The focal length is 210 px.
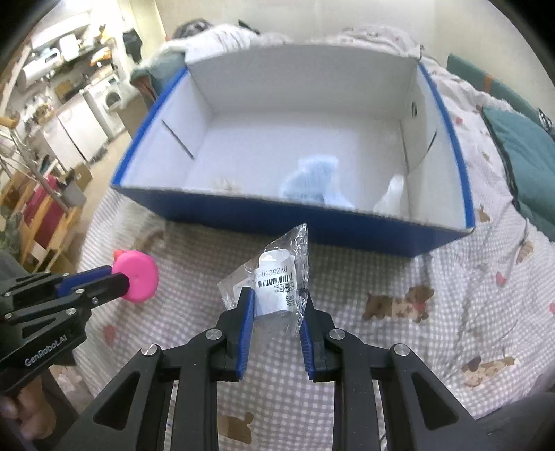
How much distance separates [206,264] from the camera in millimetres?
236

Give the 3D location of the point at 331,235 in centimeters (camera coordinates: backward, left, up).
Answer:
(-18.8, -5.1, 0.5)

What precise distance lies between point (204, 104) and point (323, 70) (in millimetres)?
209

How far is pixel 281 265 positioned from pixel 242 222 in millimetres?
94

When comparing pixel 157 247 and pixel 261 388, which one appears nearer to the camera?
pixel 261 388

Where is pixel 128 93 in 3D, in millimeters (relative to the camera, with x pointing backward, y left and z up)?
(-536, 580, 580)

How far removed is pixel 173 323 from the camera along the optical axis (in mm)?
187

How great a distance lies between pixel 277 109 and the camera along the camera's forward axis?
1.023ft

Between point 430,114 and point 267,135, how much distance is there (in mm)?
231

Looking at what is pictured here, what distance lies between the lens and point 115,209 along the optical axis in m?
0.323

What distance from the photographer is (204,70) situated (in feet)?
0.791

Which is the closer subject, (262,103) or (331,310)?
(331,310)

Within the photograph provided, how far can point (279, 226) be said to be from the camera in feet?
0.645

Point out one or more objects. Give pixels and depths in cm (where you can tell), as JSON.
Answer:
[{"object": "light blue fluffy toy", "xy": [312, 180], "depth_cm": 16.4}, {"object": "teal cushion", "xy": [527, 153]}, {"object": "duck", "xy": [139, 278]}]

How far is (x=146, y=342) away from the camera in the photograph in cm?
16.6

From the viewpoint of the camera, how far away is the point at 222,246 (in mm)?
246

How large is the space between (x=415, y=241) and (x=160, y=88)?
67.1cm

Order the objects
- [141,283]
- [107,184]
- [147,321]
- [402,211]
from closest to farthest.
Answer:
[141,283] → [147,321] → [402,211] → [107,184]
